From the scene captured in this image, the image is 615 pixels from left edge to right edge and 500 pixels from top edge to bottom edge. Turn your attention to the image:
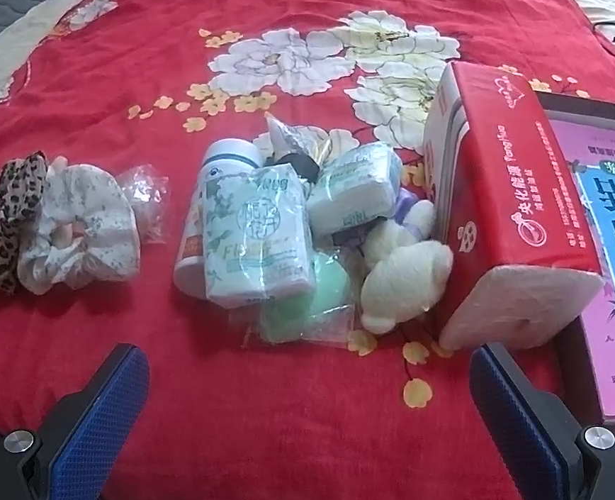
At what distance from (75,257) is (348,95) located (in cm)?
27.8

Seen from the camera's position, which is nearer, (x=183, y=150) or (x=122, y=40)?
(x=183, y=150)

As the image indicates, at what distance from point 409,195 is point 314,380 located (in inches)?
5.14

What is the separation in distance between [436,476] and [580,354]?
0.348ft

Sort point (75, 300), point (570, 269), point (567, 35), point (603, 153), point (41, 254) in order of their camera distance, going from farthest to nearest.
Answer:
point (567, 35), point (603, 153), point (75, 300), point (41, 254), point (570, 269)

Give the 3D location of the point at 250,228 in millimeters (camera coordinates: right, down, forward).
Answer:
(-30, -11, 230)

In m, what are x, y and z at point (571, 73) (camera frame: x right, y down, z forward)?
(0.322, -0.211, 0.430)

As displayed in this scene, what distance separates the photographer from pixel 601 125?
1.167ft

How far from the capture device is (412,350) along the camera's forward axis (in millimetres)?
243

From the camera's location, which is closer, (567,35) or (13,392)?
(13,392)

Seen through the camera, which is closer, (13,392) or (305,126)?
(13,392)

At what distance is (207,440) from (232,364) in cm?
4.6

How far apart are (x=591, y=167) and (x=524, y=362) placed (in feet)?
0.686

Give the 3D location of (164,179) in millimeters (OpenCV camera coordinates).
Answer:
(-114, -55, 331)

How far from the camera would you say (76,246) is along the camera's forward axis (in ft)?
0.834

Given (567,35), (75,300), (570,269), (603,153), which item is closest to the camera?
(570,269)

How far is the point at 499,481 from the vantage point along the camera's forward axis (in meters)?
0.194

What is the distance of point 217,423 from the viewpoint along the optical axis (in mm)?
222

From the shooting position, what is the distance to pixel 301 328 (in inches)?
9.28

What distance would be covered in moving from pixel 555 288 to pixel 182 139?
31.6cm

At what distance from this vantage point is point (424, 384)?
224mm

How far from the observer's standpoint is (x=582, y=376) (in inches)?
8.13

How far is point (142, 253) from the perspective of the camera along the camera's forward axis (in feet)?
0.958
